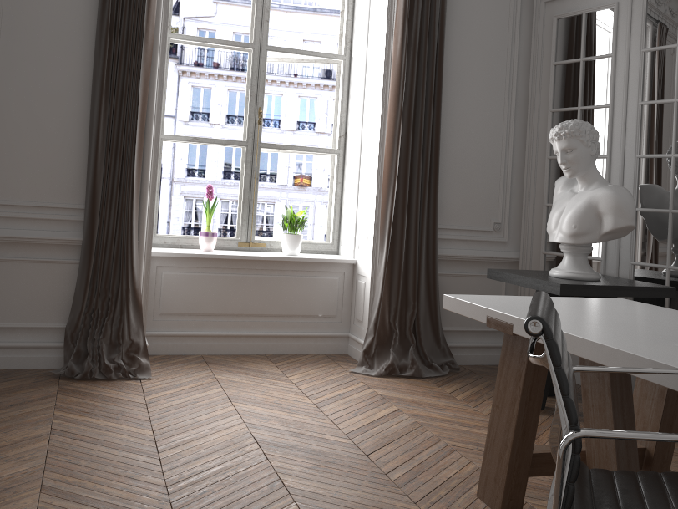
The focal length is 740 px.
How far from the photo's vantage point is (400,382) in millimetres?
4735

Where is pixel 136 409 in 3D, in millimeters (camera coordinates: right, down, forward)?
(-1018, 770, 3804)

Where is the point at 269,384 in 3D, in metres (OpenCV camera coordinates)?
(-0.41, 0.76, 4.46)

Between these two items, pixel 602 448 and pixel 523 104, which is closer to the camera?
pixel 602 448

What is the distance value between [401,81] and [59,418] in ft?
9.64

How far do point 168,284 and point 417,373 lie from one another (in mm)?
1761

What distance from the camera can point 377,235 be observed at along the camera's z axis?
509 centimetres

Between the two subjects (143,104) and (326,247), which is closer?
(143,104)

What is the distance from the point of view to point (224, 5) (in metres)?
8.09

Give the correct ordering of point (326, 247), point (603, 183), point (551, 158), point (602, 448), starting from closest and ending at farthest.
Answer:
point (602, 448) → point (603, 183) → point (551, 158) → point (326, 247)

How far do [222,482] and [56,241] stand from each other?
214 cm

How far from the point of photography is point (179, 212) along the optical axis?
26.7 ft

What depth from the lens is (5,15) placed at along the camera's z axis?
4235mm

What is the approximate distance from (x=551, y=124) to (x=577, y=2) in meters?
0.85

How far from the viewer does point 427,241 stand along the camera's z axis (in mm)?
5122

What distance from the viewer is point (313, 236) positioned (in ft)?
28.0

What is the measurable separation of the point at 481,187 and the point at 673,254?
55.1 inches

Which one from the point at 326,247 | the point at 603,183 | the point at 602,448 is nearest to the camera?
the point at 602,448

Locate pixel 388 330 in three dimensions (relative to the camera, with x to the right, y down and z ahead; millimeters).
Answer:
(332, 502, 5026)

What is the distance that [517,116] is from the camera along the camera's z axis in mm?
5378

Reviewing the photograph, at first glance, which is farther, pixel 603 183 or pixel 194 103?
pixel 194 103

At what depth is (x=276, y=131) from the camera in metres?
8.38

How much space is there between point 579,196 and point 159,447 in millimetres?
2608
